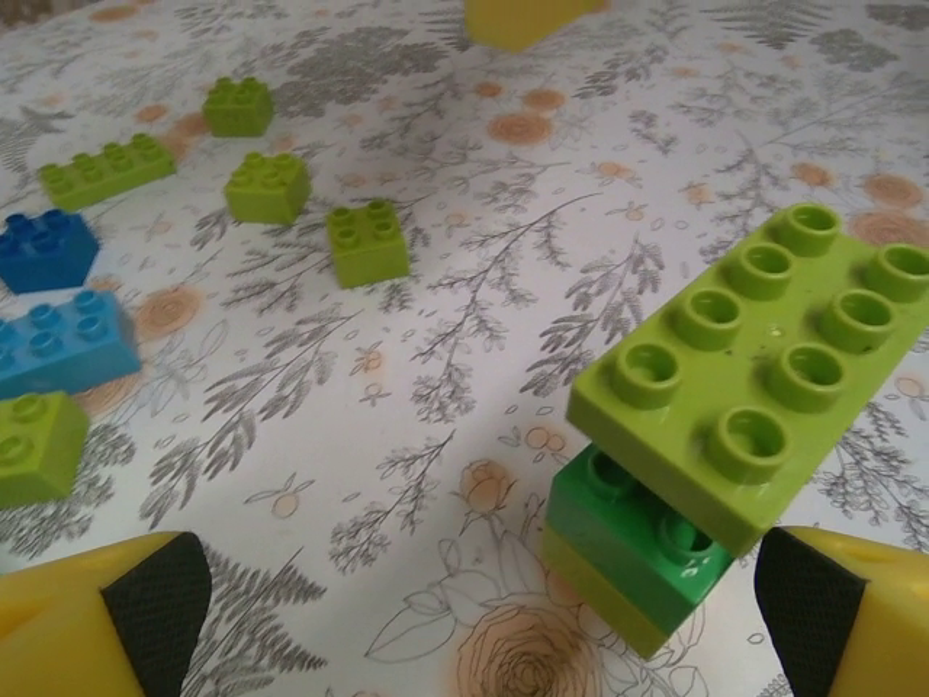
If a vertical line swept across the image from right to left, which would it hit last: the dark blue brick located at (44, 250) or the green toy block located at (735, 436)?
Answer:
the dark blue brick
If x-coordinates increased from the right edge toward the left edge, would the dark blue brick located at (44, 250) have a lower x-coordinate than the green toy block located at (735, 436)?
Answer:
no
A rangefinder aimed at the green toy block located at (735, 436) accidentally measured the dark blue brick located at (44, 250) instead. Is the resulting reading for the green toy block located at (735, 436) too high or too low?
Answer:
too high
